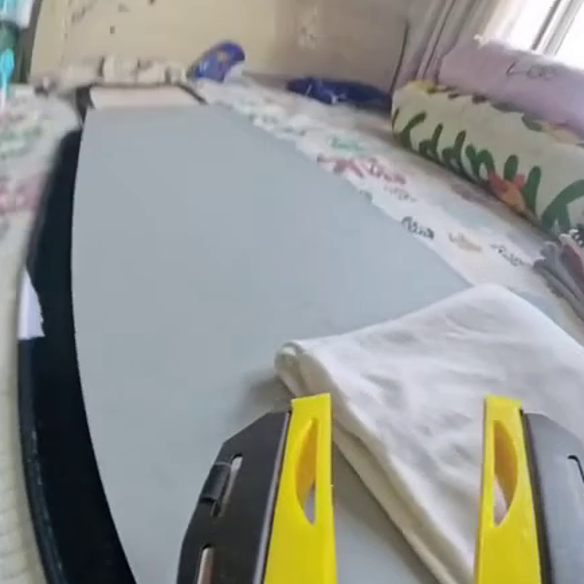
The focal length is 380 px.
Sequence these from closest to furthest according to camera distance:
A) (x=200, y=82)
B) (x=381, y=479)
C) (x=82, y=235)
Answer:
(x=381, y=479), (x=82, y=235), (x=200, y=82)

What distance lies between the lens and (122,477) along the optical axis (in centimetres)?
23.6

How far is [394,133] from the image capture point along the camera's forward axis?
159.8cm

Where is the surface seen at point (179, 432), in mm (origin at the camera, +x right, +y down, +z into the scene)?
(-89, 100, 272)

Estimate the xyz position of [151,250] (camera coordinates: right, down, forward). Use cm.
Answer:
(-17.6, -5.6, 47.4)

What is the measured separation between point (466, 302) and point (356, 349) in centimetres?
15.4

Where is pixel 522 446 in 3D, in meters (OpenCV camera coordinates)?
(0.058, 0.038, 0.077)

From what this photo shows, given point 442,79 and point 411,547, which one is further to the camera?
point 442,79

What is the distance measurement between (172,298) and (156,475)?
0.200 meters

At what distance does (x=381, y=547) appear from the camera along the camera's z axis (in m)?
0.206

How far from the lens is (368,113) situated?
210.4 centimetres

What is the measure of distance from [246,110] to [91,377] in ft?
4.495

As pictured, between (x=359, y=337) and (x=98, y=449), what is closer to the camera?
(x=98, y=449)

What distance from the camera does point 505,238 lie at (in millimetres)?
831

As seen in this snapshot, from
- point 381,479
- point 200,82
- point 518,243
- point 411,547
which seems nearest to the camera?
point 411,547

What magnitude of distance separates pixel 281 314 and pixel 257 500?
0.323 metres

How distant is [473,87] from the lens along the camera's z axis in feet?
4.458

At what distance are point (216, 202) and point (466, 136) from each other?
40.68 inches

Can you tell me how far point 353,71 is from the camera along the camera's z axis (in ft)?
8.091

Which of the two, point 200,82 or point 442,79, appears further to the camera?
point 200,82

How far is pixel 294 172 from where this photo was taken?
2.702ft

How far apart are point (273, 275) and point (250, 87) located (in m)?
1.921

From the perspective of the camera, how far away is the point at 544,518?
56 millimetres
